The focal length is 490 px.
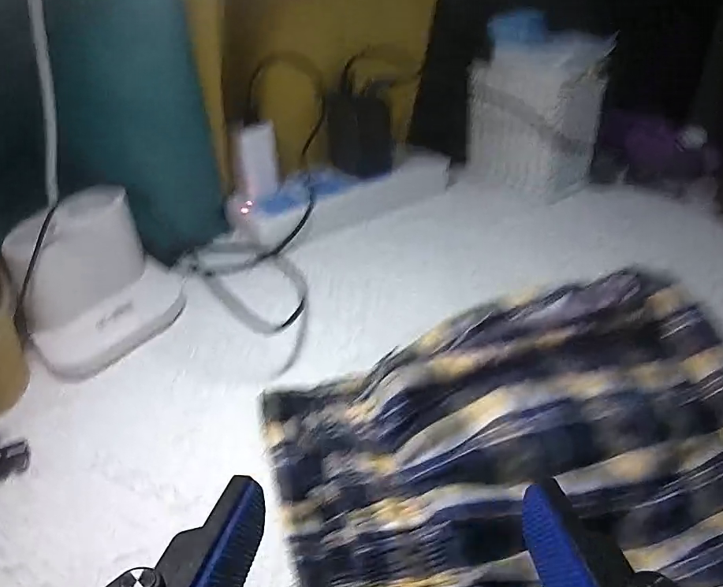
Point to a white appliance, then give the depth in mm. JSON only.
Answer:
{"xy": [97, 291], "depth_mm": 277}

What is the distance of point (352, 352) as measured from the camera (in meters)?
0.261

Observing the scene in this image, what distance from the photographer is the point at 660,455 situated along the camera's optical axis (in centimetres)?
16.7

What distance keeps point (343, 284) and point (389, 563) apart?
0.188 m

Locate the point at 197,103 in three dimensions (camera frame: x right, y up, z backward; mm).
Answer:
(-102, 121, -276)

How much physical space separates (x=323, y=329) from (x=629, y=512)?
0.186 metres

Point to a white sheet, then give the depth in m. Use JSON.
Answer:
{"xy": [121, 473], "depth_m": 0.198}

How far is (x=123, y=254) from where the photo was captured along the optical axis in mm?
288

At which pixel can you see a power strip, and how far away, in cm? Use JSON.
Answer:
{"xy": [333, 193], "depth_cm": 36.2}

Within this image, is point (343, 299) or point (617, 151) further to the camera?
point (617, 151)

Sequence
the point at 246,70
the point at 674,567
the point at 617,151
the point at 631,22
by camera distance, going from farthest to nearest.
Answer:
the point at 631,22, the point at 617,151, the point at 246,70, the point at 674,567

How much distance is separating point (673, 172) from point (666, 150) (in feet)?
0.094

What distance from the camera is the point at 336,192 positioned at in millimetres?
362

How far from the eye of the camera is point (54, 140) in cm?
23.4

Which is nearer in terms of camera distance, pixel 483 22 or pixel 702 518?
pixel 702 518

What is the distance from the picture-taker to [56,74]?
0.678ft

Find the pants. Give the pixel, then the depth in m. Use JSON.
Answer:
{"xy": [567, 400], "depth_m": 0.177}

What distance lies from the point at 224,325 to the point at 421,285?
4.91 inches

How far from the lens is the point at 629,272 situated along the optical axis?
0.233 meters

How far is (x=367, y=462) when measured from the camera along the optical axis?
191 mm

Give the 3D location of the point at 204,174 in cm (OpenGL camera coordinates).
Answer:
(-10.9, 8.5, -32.0)
